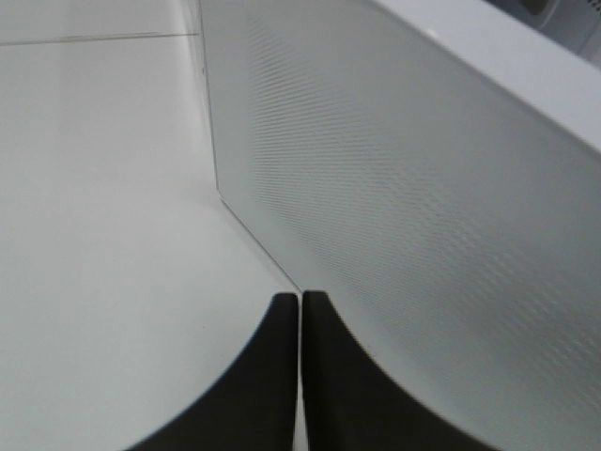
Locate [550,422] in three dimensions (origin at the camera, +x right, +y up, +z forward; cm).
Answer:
(9.1, -7.8, 16.8)

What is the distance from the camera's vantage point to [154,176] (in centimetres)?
42.2

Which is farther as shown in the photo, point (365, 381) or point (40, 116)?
point (40, 116)

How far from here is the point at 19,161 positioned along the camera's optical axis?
0.418 metres

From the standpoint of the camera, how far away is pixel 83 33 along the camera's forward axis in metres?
0.527

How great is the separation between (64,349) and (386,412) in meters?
0.321

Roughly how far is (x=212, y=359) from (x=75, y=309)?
0.108 metres

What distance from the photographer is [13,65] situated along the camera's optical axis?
49.0 cm

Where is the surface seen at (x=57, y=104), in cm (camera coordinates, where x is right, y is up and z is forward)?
(-23.9, 9.9, 46.3)

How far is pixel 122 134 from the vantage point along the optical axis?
44.7cm

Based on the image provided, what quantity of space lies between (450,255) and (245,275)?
8.96 inches

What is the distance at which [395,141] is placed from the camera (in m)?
0.165

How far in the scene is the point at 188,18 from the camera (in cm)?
55.8

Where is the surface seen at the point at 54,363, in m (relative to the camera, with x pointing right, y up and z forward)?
(-0.167, -0.108, 0.320)

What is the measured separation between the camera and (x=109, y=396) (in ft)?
1.020

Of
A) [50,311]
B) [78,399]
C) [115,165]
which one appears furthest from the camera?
[115,165]

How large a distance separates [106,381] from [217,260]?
0.378 ft

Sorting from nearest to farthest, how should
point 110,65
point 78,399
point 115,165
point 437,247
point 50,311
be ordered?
point 437,247, point 78,399, point 50,311, point 115,165, point 110,65

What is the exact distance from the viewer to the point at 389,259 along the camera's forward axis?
20.4 cm

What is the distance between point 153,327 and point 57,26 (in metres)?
0.384

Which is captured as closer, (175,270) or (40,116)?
(175,270)

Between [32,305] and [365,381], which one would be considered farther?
[32,305]

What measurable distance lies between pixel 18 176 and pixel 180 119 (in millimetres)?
151
